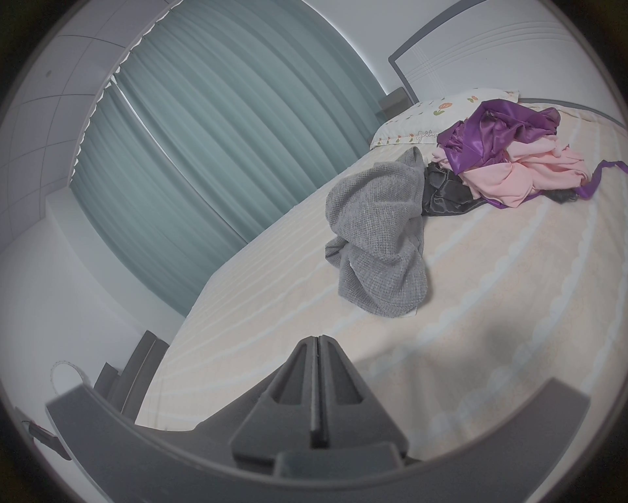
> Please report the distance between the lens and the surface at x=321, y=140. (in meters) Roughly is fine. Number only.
1.16
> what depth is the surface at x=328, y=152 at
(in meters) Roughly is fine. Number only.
1.21
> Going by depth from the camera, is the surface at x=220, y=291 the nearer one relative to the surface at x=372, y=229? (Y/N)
N
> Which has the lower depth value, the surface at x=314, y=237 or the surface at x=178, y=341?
surface at x=314, y=237
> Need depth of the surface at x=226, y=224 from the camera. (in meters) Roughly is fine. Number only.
1.42
